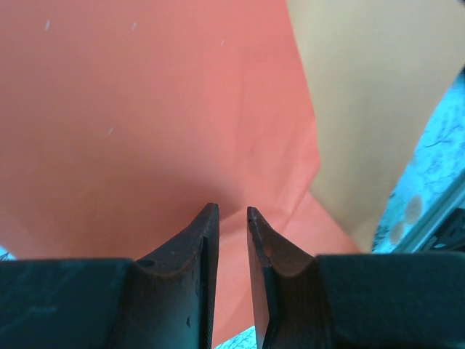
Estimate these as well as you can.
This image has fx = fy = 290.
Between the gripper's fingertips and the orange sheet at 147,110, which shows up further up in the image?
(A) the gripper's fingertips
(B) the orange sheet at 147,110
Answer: B
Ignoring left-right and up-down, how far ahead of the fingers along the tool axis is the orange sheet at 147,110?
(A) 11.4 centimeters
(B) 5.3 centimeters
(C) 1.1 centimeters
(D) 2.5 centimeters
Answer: B
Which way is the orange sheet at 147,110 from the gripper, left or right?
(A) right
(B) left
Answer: B
